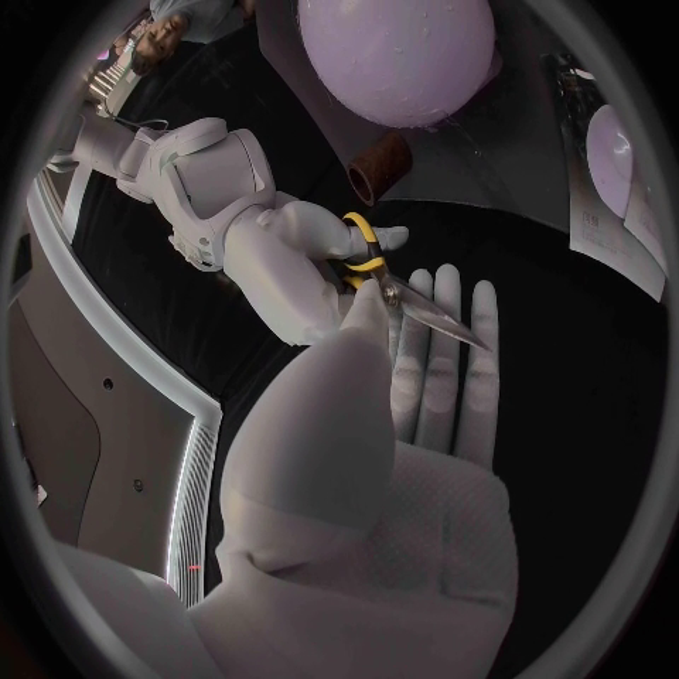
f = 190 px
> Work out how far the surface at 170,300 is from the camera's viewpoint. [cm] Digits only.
100.5
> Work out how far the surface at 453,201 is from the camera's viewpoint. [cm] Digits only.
27.0
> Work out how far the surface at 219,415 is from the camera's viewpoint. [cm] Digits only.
138.5
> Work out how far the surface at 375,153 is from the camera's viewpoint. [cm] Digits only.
27.9
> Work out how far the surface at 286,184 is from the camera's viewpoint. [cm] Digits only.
97.8
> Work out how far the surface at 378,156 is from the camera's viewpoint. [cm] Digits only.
27.9
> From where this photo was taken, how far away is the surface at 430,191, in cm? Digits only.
30.6
